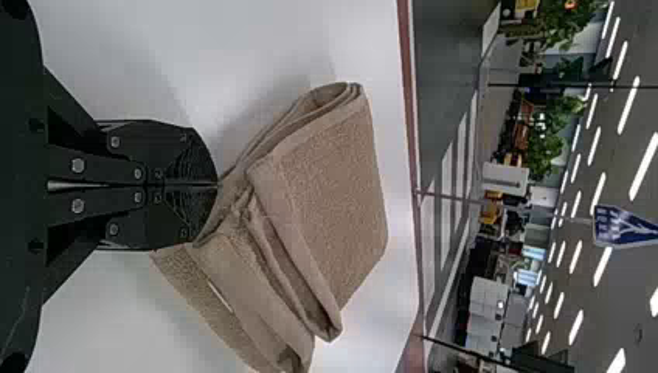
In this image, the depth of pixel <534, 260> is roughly 1072 centimetres.
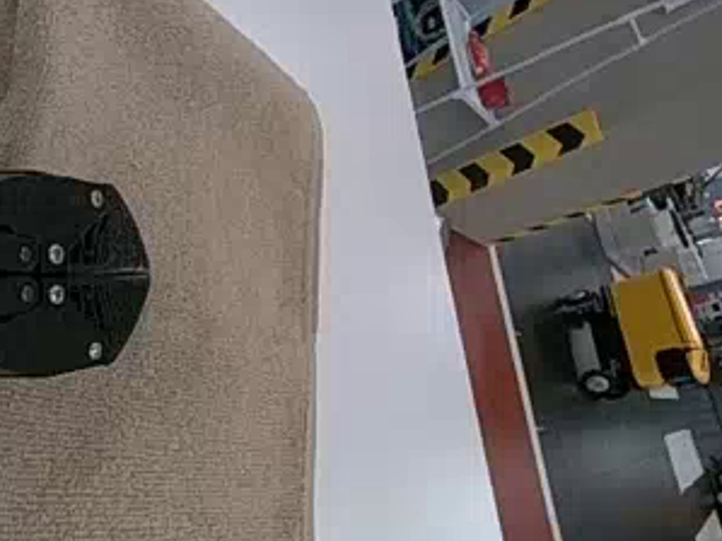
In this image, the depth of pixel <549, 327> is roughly 364 centimetres.
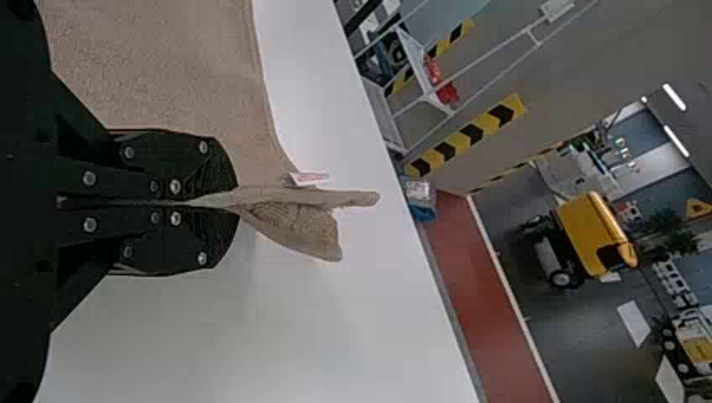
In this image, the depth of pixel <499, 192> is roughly 384 centimetres.
